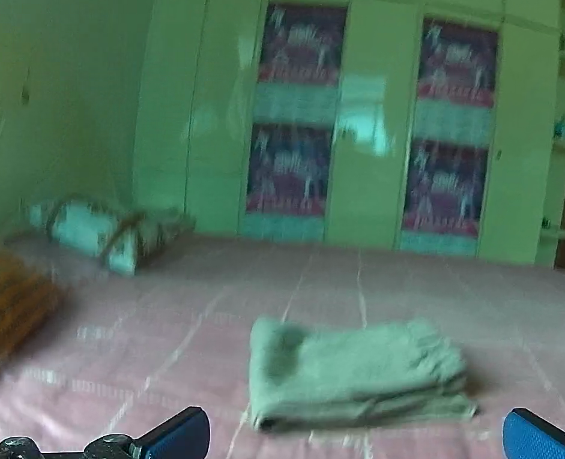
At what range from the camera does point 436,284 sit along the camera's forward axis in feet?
3.879

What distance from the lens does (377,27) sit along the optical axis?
2035 millimetres

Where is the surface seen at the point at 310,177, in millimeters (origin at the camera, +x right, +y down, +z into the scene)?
(128, -252, 2177)

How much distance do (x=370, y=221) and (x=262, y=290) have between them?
1.254m

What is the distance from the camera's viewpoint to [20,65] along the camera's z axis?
1.210 meters

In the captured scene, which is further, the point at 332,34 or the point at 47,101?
the point at 332,34

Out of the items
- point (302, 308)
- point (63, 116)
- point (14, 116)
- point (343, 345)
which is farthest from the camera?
point (63, 116)

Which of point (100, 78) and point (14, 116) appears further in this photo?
point (100, 78)

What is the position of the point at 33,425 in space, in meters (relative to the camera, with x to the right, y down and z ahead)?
(-0.310, 0.214, 0.447)

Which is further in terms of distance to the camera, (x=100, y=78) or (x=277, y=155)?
(x=277, y=155)

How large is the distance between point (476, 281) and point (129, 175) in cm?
171.6

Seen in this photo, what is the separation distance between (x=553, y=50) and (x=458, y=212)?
1.048 m

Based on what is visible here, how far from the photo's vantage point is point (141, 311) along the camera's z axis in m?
0.854

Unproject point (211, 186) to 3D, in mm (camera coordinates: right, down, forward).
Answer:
(-356, -216, 2232)

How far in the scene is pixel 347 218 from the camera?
2187mm

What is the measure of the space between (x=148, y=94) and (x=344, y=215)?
118.7cm

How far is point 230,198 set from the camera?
223.2 centimetres

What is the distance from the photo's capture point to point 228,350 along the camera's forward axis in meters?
0.705

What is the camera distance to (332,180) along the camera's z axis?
2168 mm

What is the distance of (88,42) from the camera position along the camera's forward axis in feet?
5.270

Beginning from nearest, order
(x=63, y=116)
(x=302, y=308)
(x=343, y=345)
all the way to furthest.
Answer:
1. (x=343, y=345)
2. (x=302, y=308)
3. (x=63, y=116)

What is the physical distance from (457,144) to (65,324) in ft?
6.261

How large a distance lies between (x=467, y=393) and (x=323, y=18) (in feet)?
6.412
